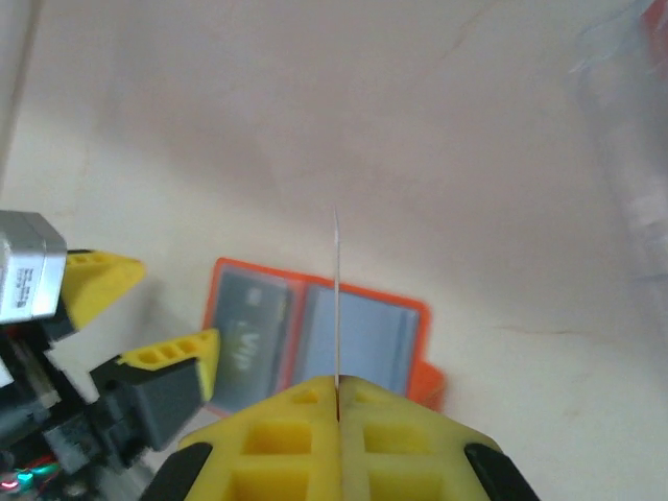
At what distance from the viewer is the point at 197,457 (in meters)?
0.060

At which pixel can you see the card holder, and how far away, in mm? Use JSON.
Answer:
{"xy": [360, 334], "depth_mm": 231}

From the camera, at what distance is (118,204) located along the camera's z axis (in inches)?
14.92

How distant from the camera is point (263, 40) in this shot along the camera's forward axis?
29.4 centimetres

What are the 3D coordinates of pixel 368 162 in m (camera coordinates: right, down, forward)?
(0.022, -0.052, 0.240)

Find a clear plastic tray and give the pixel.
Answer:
[637,157]

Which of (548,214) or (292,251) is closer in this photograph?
(548,214)

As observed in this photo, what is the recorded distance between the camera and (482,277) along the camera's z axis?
0.201 metres

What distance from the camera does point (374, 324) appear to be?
0.745 feet

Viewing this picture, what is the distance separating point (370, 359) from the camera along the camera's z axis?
0.743 ft

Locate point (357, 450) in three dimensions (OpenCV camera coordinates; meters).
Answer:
(0.004, 0.031, 0.062)

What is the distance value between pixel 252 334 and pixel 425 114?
174 mm

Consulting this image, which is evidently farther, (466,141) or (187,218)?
(187,218)

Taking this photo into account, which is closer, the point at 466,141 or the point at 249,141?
the point at 466,141

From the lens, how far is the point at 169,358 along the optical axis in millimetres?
226

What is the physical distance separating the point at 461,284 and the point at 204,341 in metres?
0.150

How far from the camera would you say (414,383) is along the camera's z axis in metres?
0.212

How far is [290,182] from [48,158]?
0.358m

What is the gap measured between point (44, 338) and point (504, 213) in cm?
25.6
